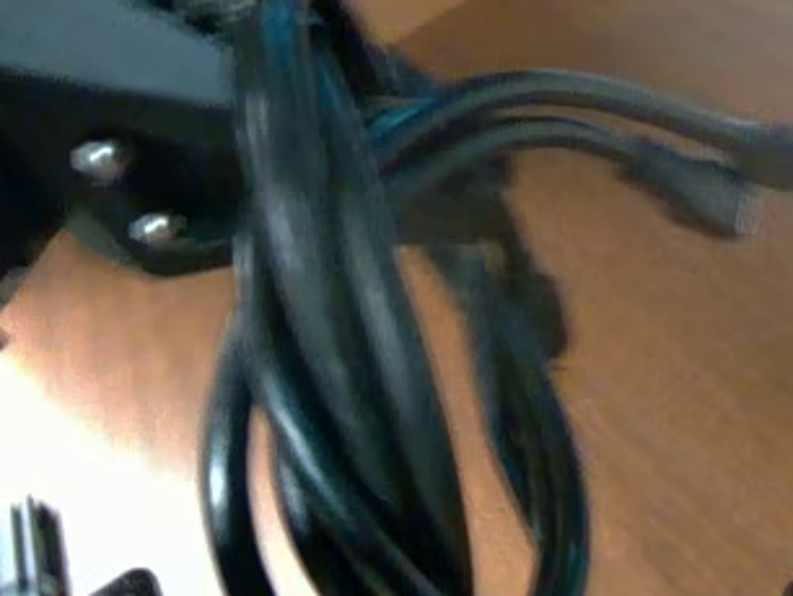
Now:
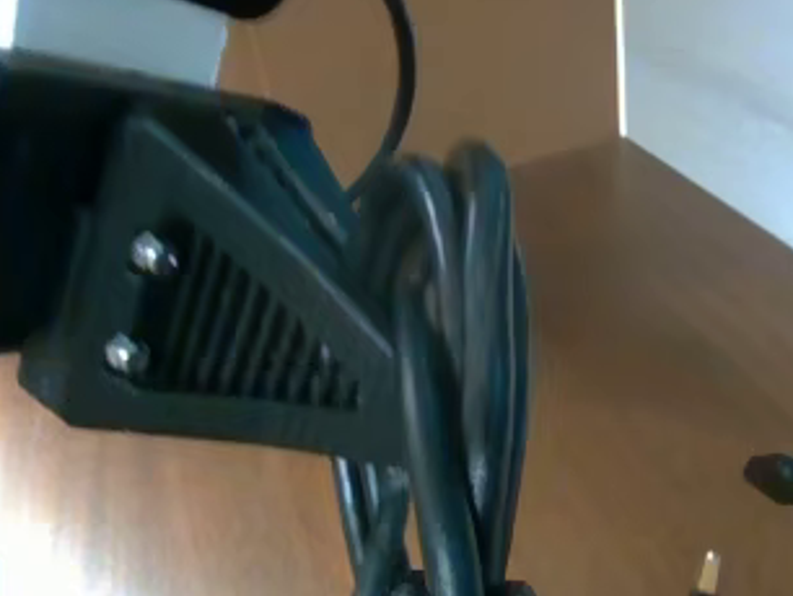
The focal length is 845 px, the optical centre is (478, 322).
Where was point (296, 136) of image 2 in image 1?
moved
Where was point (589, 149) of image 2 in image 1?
out of view
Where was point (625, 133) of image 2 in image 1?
out of view
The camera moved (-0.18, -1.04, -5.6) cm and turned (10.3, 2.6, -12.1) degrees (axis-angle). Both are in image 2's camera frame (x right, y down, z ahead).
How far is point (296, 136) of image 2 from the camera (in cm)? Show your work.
Match in image 1: it moved, so can't triangulate
Estimated depth ~ 18.3 cm
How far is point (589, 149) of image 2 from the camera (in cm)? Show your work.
Match in image 1: out of view, so can't triangulate
Estimated depth ~ 107.5 cm
